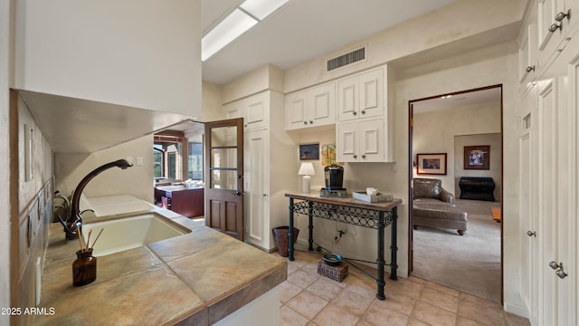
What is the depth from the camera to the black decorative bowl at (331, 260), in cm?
257.8
